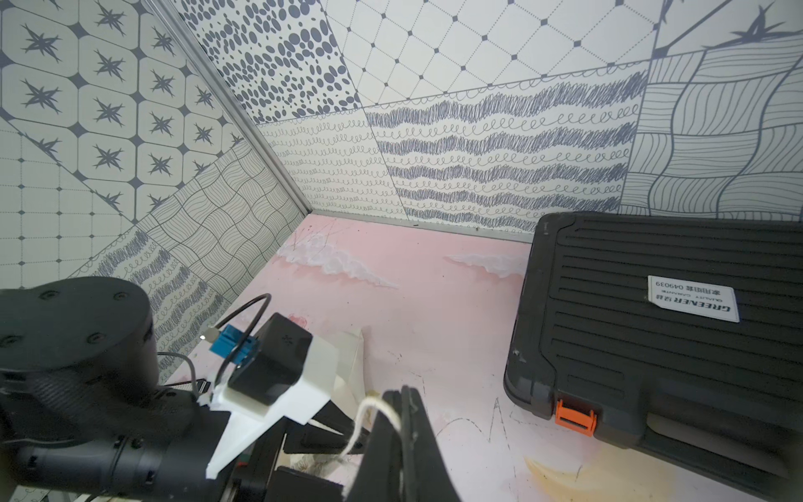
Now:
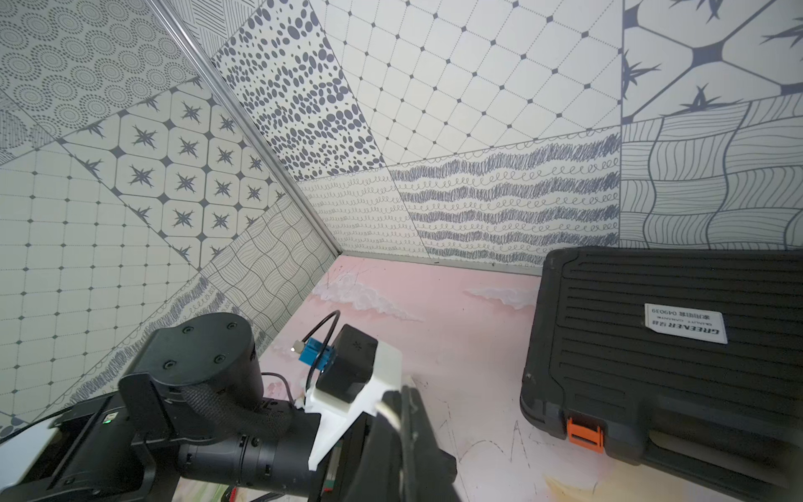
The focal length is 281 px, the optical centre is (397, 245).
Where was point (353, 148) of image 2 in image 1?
[322, 82]
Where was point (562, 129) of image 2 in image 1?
[578, 63]
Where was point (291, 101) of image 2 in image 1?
[243, 14]
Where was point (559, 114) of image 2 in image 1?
[577, 42]
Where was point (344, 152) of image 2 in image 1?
[312, 88]
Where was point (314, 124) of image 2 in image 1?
[274, 48]
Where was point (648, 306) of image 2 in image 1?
[651, 279]
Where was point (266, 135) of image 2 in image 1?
[216, 61]
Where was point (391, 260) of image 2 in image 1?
[366, 221]
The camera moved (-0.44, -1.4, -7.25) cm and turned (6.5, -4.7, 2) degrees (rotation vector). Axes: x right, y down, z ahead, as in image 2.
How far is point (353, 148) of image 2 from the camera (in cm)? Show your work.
In image 1: (322, 82)
Lens distortion: small, but non-square pixels can throw off triangulation
Depth ≈ 64.6 cm
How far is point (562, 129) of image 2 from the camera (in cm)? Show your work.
In image 1: (578, 63)
Lens distortion: small, but non-square pixels can throw off triangulation
Depth ≈ 40.5 cm
